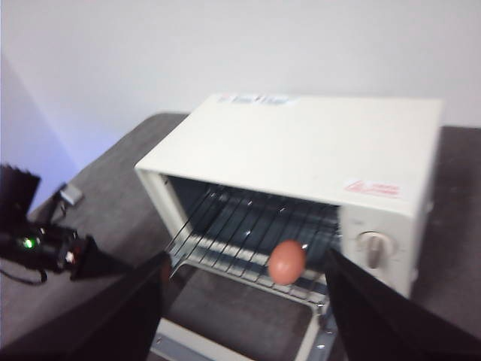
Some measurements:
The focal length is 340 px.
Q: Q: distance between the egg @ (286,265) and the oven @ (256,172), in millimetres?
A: 124 millimetres
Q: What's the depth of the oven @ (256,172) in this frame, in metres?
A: 0.397 metres
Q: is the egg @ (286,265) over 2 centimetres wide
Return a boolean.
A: True
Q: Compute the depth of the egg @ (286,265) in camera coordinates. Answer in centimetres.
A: 42.4 centimetres
